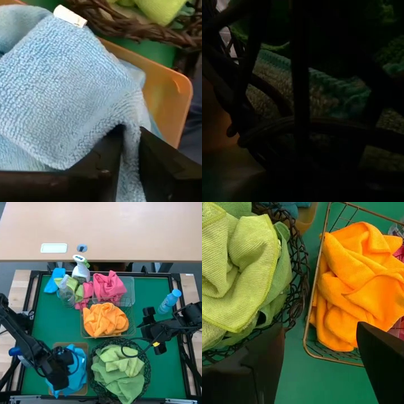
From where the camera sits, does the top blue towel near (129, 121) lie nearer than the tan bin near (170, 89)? Yes.
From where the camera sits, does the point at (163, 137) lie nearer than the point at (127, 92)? No.
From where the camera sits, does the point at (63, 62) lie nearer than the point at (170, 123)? Yes.
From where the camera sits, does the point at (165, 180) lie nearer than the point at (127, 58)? Yes.
